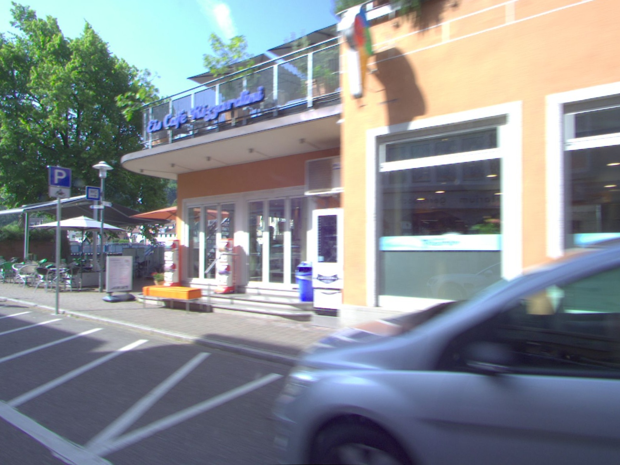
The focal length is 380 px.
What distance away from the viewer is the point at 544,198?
15.0ft

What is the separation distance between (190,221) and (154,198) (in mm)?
12326

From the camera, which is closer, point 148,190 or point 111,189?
point 111,189

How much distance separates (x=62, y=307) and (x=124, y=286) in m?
1.78

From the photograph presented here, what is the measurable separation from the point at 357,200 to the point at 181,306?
17.3 ft

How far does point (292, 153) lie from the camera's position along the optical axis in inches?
333

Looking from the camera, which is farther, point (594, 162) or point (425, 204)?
point (425, 204)

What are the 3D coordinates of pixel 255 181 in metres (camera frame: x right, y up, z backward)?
(-1.30, 1.16, -9.06)

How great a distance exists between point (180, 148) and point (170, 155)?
79cm

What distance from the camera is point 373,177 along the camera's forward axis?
5.81m

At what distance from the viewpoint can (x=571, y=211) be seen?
176 inches

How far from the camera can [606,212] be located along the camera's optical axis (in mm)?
9876

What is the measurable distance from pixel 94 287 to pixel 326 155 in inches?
447

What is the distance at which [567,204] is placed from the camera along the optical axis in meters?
4.52

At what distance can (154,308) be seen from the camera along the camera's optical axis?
8864 mm

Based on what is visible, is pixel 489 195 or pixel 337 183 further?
pixel 489 195

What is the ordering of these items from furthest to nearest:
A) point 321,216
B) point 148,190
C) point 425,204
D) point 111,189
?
point 148,190 > point 111,189 > point 425,204 > point 321,216

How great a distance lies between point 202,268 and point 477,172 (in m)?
7.40

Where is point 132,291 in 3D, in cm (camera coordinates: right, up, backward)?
(-583, -188, -1253)

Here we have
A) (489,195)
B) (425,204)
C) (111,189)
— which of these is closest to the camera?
(489,195)

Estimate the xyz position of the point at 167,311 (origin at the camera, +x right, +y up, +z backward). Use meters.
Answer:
(-3.12, -1.68, -8.36)

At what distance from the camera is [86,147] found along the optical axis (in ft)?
65.7

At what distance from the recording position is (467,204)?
38.1 ft
